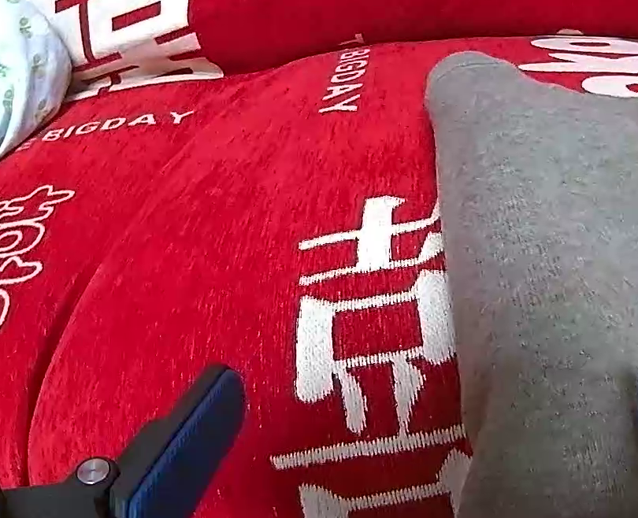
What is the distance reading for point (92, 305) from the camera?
0.294 meters

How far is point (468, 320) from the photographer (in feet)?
0.480

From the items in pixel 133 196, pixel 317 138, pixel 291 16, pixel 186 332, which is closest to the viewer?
pixel 186 332

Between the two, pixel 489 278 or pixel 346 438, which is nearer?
pixel 489 278

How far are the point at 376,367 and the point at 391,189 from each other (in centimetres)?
11.5

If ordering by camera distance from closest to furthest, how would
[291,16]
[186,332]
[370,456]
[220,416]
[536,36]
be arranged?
[220,416]
[370,456]
[186,332]
[536,36]
[291,16]

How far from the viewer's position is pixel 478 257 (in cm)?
15.7

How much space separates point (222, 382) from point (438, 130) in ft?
0.577

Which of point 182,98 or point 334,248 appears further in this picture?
point 182,98

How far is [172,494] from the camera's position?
0.081 meters

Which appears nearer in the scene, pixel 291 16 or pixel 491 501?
pixel 491 501

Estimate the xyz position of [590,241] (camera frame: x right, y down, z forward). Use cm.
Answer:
(9.0, -0.5, 14.4)

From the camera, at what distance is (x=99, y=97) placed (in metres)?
0.586

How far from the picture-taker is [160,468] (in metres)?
0.079

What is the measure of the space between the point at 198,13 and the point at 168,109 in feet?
0.387

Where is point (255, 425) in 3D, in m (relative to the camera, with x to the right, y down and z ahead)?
(-0.031, 0.073, 0.206)

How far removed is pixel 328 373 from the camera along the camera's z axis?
209 millimetres

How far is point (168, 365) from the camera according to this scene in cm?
23.8

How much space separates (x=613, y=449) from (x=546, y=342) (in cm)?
3.7

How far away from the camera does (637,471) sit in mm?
92

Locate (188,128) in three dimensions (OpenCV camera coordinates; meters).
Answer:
(-0.141, -0.131, 0.484)

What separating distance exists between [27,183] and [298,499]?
42.0 cm

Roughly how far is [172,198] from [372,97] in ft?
0.592
